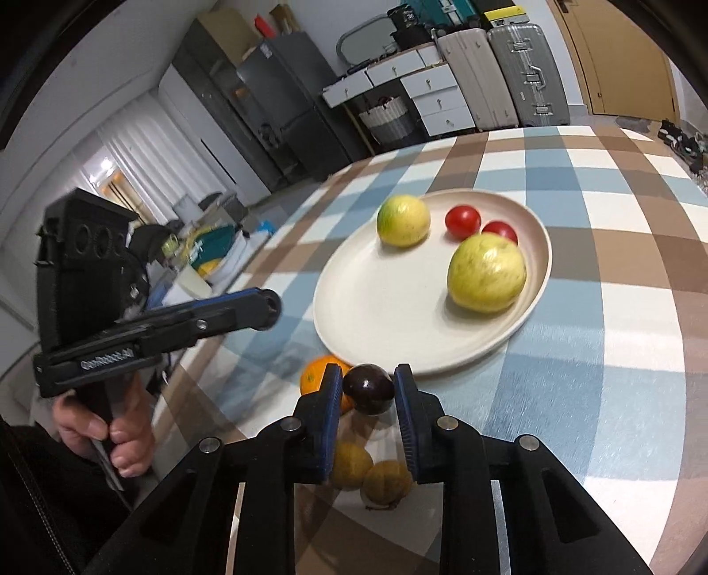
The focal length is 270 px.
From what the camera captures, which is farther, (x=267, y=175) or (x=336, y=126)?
(x=267, y=175)

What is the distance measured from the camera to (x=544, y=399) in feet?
0.395

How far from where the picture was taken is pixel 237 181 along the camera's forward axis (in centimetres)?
294.5

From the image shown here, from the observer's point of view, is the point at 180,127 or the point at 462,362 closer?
the point at 462,362

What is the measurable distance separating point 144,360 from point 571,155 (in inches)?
18.06

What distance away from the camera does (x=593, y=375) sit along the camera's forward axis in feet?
0.362

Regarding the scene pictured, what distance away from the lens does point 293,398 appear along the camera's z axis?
0.209 meters

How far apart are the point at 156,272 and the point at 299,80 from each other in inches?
67.74

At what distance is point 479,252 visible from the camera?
0.476 feet

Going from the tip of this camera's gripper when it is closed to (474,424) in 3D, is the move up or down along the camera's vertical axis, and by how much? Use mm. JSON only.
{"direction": "down", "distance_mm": 29}

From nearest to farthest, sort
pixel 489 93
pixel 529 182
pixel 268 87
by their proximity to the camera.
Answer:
pixel 529 182 < pixel 489 93 < pixel 268 87

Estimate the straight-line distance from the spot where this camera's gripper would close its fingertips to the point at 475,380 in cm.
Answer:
6.8

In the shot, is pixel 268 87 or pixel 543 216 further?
pixel 268 87

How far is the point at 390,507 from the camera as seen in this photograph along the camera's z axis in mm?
121

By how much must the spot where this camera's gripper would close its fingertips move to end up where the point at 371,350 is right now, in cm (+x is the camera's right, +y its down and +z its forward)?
(0.2, -0.5, 6.6)

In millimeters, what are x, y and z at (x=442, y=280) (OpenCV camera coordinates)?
(60, -21, 210)

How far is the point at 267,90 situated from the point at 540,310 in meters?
2.519

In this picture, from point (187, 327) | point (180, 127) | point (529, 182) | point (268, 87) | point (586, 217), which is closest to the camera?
point (187, 327)

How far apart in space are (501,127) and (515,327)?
1.794 metres

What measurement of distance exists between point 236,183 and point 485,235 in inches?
145.79

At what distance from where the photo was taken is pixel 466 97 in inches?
48.41

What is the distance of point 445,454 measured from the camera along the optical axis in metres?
0.068

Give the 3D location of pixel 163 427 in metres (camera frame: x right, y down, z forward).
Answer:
(-0.289, 0.172, 0.278)

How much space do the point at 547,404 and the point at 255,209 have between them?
3627 mm

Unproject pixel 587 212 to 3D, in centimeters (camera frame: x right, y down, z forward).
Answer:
(20.3, -8.6, 17.8)

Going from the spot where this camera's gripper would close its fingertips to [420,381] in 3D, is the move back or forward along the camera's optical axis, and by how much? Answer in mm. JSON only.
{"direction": "forward", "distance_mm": 39}

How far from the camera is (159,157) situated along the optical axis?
7.494 feet
